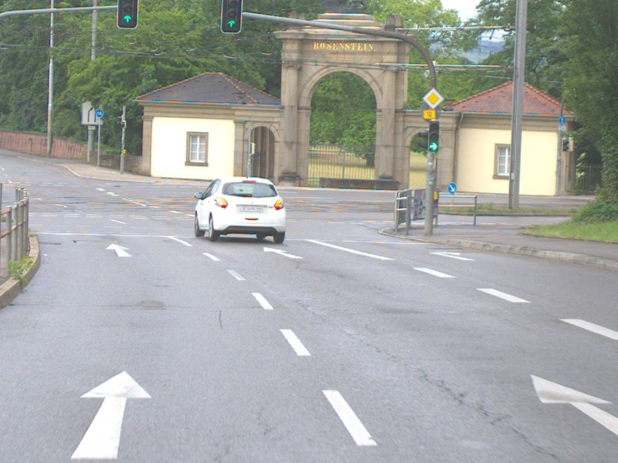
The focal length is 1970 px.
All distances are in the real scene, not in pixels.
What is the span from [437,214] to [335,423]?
46779 millimetres

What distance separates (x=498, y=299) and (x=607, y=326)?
15.3 feet

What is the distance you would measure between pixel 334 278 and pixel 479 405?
16279mm

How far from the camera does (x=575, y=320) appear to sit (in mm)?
22709

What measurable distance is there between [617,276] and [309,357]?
606 inches

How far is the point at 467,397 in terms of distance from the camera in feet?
47.2

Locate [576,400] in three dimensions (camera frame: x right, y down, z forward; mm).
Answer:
(1948, 1222, 14463)

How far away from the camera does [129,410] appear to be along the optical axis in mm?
13260

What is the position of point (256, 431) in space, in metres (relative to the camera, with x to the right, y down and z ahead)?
(-0.32, 1.23, 12.18)

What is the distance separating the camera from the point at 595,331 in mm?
20716

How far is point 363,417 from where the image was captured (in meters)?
13.0

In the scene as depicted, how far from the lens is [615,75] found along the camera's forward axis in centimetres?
5639

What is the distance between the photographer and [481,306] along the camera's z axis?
976 inches

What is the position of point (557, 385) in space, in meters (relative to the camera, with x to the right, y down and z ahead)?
(1.94, 1.19, 15.49)

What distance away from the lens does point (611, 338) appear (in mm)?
20014

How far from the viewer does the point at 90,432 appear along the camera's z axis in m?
12.1
